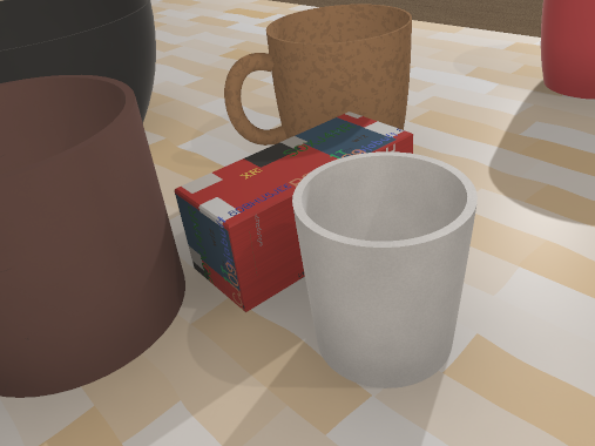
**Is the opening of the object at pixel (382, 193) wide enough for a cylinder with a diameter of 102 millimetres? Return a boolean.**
False

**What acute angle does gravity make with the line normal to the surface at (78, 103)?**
~90 degrees.

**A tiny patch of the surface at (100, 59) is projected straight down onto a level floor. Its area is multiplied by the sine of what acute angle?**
~7 degrees.

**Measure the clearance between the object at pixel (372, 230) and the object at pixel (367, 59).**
~97 millimetres.

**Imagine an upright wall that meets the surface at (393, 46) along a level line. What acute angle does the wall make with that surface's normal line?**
~90 degrees.

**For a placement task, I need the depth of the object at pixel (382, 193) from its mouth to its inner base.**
~64 millimetres.

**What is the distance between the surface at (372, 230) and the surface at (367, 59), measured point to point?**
~111 millimetres.

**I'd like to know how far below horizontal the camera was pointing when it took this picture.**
~34 degrees.

